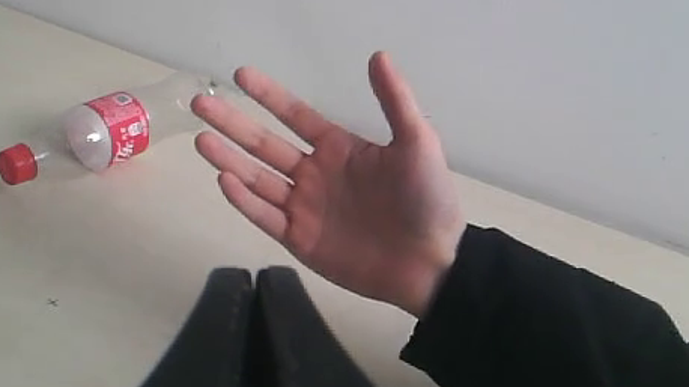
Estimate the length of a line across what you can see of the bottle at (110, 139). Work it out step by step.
Real size: about 6.0 cm
Edge pixels: (96, 98), (119, 163)
Size in pixels = sqrt((119 - 96)^2 + (163 - 98)^2) = 69 px
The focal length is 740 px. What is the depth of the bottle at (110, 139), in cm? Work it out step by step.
Distance from the camera = focal length * real size / size in pixels = 740 * 6.0 / 69 = 64.3 cm
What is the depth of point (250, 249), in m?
0.600
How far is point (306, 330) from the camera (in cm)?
9.4
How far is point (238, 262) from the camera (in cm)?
58.3
